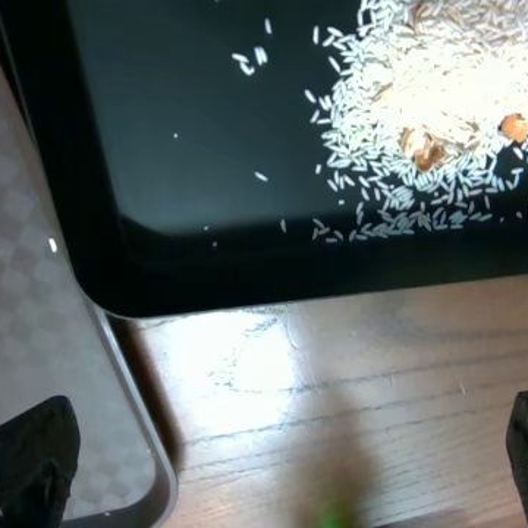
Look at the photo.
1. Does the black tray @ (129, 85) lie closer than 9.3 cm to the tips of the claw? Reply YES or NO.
NO
